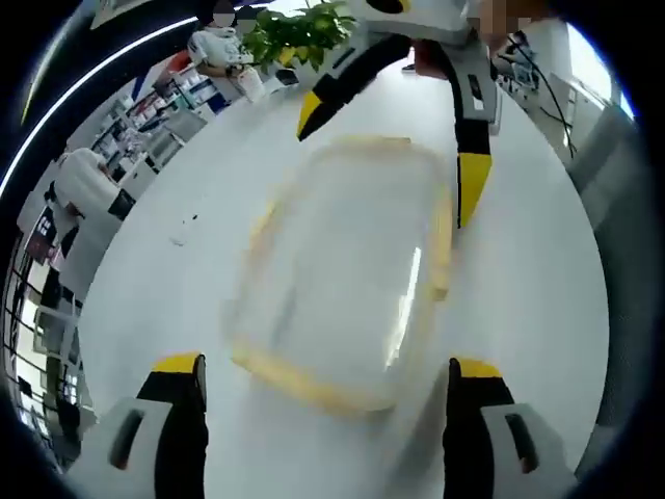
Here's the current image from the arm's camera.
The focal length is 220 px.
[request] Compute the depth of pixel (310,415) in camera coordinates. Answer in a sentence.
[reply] Measured from the camera, pixel (310,415) is 5.2in away.
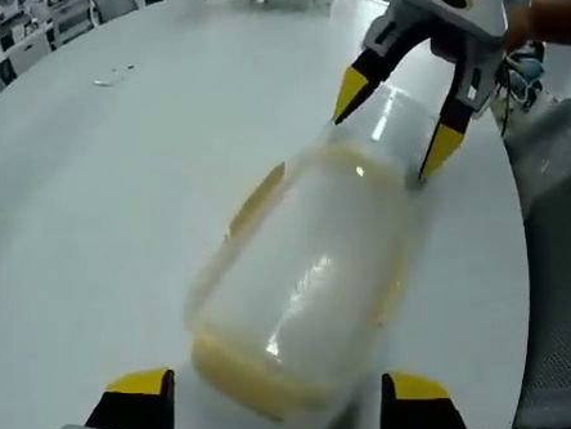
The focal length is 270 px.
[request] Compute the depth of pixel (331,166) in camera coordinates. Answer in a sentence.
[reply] Measured from the camera, pixel (331,166) is 9.1in away.
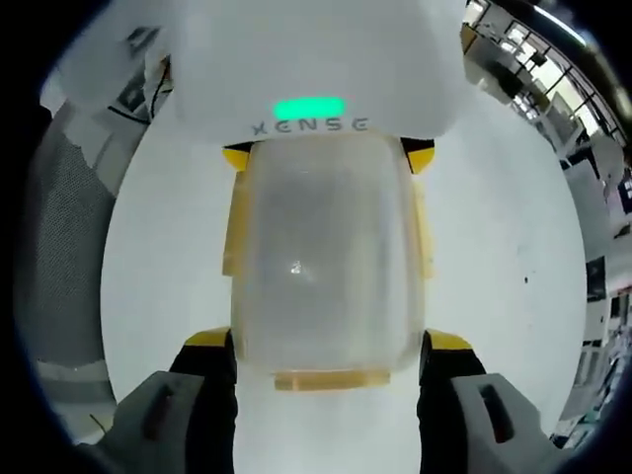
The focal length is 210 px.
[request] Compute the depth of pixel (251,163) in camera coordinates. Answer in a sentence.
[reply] Measured from the camera, pixel (251,163) is 4.5in away.
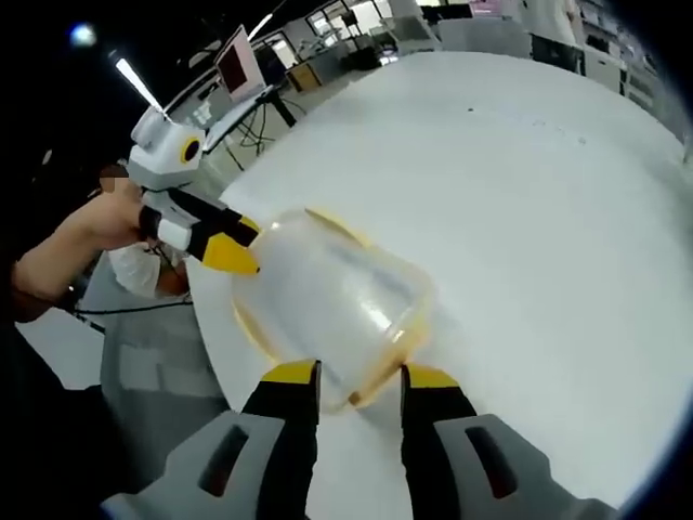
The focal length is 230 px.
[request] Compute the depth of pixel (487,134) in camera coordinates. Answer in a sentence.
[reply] Measured from the camera, pixel (487,134) is 10.3in away.
